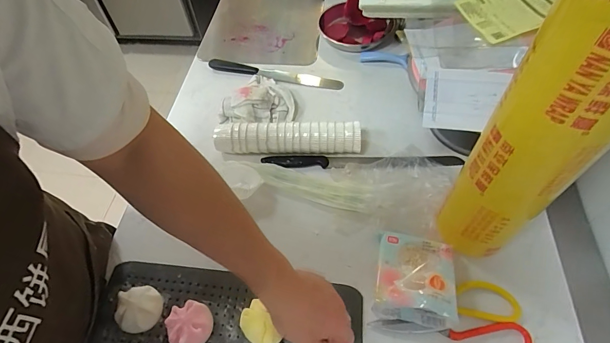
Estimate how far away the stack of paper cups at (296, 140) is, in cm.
68.9
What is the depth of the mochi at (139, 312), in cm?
52.4
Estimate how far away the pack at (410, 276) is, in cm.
51.8
